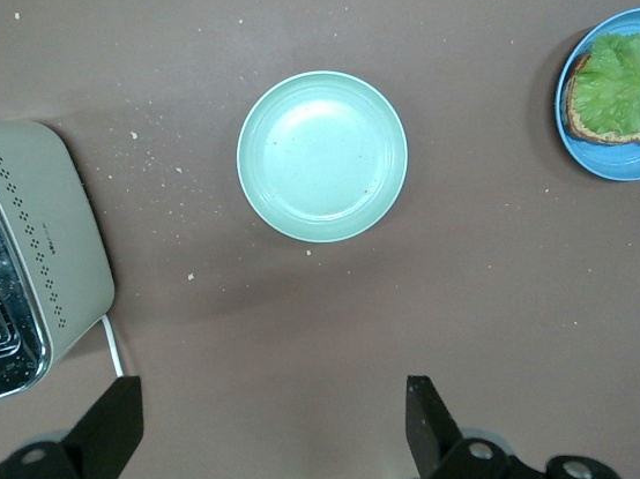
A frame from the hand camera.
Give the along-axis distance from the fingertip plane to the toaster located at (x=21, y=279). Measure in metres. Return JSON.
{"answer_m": 0.210}

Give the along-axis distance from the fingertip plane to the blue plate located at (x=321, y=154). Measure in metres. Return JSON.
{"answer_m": 0.383}

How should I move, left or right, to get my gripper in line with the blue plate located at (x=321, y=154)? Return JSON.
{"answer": "right"}

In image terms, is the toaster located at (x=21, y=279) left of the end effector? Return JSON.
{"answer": true}

